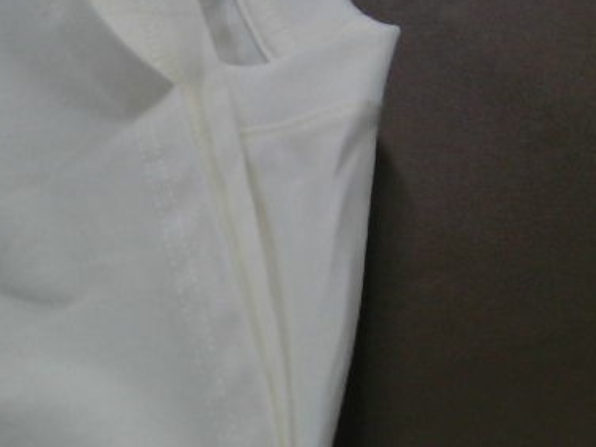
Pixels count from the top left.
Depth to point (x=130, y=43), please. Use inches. roughly 9.6 inches
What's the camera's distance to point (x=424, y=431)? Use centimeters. roughly 21.9 centimeters
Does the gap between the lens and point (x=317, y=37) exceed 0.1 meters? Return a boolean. true
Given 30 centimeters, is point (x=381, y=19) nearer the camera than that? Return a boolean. true
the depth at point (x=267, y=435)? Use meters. roughly 0.242 meters
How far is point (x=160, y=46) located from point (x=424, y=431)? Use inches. roughly 5.8 inches
